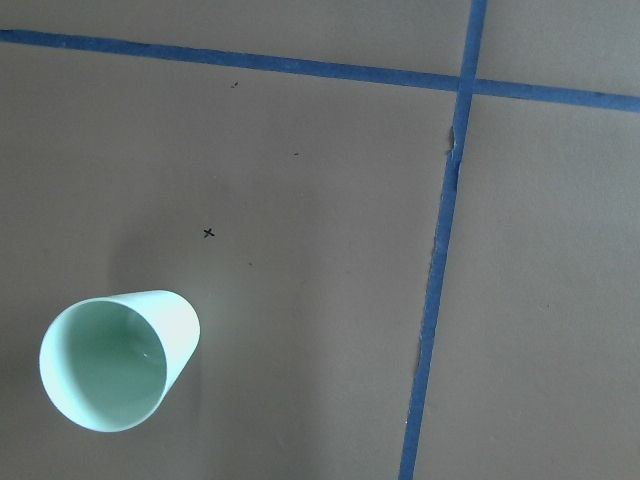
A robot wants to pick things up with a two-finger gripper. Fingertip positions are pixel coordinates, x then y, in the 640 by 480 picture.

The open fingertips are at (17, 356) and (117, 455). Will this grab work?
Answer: No

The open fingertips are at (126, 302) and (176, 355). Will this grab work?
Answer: No

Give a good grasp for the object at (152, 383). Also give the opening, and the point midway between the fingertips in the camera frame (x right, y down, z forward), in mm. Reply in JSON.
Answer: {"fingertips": [[90, 287], [169, 408]], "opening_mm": 90, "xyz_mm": [-119, 68, 287]}

